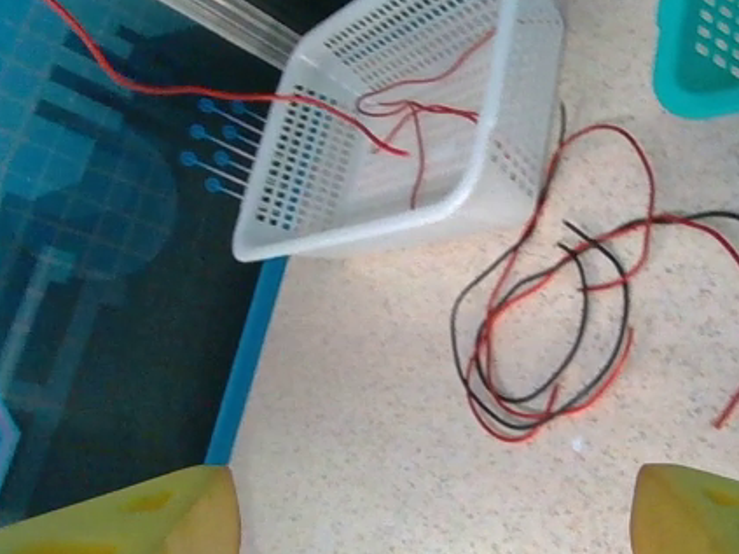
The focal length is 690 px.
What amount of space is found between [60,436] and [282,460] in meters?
0.250

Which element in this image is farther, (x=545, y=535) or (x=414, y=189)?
(x=414, y=189)

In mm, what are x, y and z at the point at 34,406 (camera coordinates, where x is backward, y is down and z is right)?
(-745, 134, -349)

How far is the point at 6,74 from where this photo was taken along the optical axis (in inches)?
28.96

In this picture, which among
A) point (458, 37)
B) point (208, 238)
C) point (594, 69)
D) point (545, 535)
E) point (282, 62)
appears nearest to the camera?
point (545, 535)

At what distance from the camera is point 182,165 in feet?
2.759

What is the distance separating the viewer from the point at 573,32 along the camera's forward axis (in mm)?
556

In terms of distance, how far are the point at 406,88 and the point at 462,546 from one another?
458 millimetres

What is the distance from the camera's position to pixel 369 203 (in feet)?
2.331

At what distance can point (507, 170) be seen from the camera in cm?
47.4

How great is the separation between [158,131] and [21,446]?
373 mm

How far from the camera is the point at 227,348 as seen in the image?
866 millimetres

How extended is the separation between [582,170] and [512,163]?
6.1cm

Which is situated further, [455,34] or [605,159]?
[455,34]

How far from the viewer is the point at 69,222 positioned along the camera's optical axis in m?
0.767

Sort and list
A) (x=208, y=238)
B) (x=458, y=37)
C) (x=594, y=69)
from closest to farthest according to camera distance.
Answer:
(x=594, y=69) < (x=458, y=37) < (x=208, y=238)

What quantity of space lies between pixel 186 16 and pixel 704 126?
2.138 feet

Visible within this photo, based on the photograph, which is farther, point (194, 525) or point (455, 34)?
point (455, 34)

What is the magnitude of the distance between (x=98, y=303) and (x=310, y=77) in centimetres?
34.2

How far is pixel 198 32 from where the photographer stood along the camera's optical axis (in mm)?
857

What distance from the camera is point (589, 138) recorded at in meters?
0.504

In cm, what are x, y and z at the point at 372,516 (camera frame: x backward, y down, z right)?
(-56.3, 19.3, 0.4)

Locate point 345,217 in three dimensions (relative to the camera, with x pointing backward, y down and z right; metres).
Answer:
(-0.735, -0.064, -0.025)
